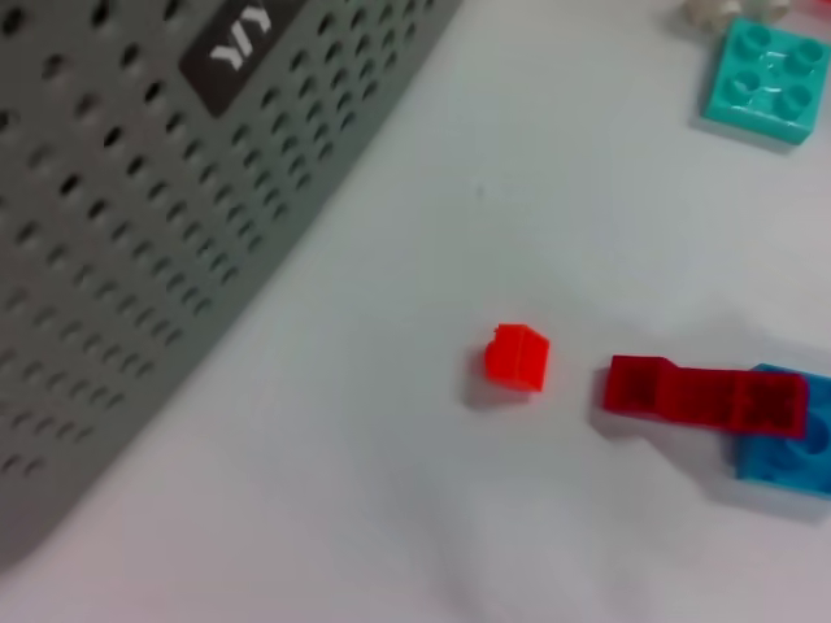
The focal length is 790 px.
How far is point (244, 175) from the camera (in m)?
0.171
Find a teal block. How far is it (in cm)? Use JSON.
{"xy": [769, 83], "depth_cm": 24.3}
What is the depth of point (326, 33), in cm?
16.7
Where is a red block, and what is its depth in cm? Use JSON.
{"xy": [517, 351], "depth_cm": 21.7}
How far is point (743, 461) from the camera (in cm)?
21.9
